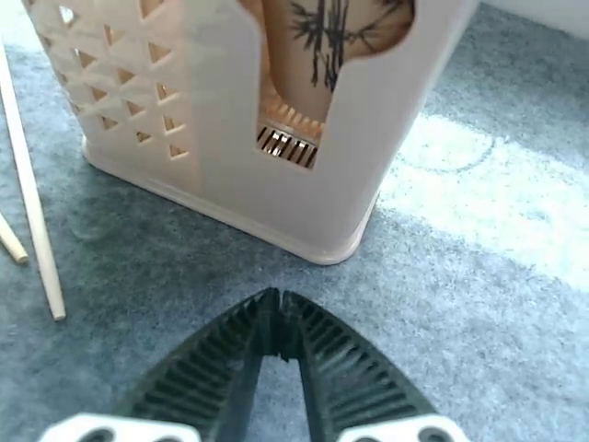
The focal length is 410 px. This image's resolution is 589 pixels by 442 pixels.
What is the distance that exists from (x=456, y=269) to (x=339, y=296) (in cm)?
6.1

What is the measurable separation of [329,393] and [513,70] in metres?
0.294

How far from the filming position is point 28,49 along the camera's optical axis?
23.3cm

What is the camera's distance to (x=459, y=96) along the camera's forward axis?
27.2 centimetres

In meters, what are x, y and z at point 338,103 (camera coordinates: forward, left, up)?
(0.115, -0.009, 0.033)

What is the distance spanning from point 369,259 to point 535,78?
20.7 centimetres

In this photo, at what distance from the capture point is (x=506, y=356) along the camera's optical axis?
0.584 feet

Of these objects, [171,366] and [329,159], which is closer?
[171,366]

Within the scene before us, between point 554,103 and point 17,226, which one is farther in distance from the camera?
point 554,103

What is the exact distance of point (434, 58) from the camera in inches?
3.94

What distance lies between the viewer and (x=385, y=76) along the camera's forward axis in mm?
104

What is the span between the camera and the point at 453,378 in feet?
0.555

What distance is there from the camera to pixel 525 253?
0.210 meters

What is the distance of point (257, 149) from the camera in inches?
5.72

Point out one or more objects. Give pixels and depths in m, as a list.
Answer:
- loose chopstick (28, 203): 0.177 m

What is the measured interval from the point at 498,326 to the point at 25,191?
21.6cm

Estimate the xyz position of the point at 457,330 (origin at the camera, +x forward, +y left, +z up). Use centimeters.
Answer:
(18.1, -6.6, -4.7)
